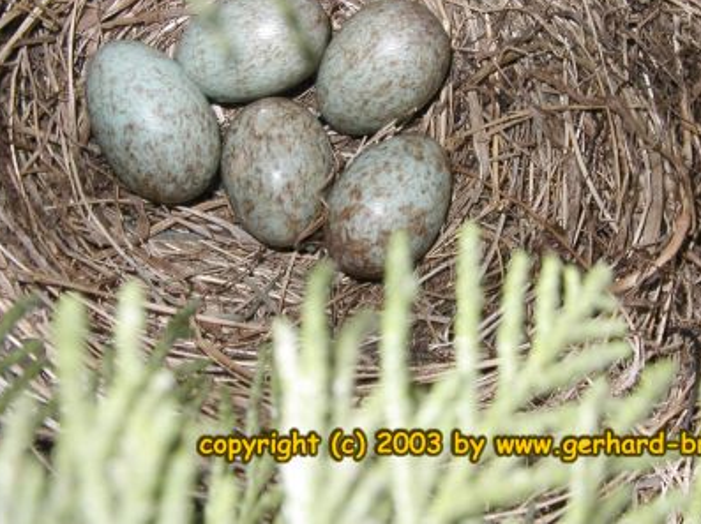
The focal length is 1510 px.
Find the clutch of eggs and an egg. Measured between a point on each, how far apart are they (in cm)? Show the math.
Clutch of eggs: at (285, 131), depth ≈ 24.6 cm
Egg: at (152, 122), depth ≈ 23.9 cm
Offset across the image ≈ 2.0 cm
Depth offset = 24.6 - 23.9 = 0.7 cm
Straight-line distance = √(offset across the image² + depth offset²) = √(2.0² + 0.7²) = 2.1 cm
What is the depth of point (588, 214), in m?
0.243
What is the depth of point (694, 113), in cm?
23.9
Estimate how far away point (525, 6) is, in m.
0.254
